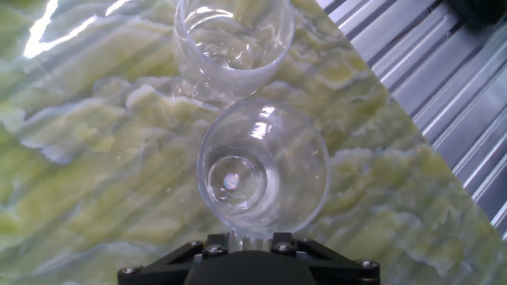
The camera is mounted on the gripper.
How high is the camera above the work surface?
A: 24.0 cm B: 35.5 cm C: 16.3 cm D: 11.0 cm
B
